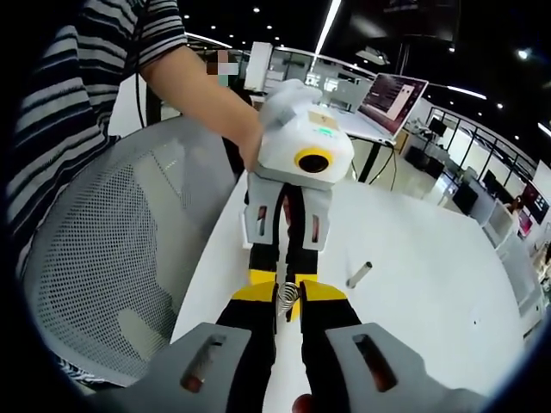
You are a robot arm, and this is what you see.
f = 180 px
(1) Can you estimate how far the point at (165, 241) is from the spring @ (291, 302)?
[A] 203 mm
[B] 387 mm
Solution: A
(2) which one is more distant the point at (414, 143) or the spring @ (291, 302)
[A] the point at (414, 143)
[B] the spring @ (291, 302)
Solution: A
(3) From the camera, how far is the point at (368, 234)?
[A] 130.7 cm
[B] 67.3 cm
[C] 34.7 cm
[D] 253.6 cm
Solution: C
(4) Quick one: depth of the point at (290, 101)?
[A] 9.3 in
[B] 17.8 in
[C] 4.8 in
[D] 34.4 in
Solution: C
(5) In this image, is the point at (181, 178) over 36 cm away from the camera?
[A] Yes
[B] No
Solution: B
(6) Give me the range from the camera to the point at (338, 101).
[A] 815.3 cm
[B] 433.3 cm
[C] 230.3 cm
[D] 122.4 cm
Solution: B
